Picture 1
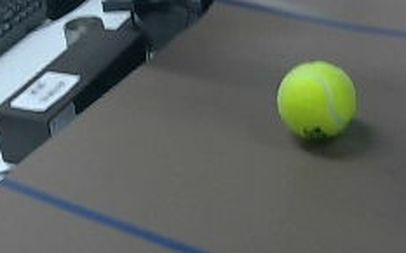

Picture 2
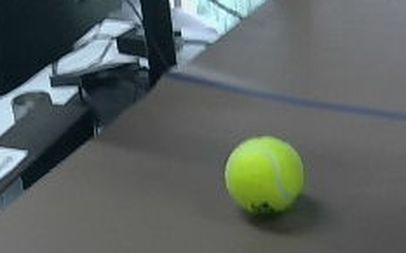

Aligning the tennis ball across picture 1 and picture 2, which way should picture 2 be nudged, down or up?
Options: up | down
up
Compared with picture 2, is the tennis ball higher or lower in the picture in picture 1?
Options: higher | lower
higher
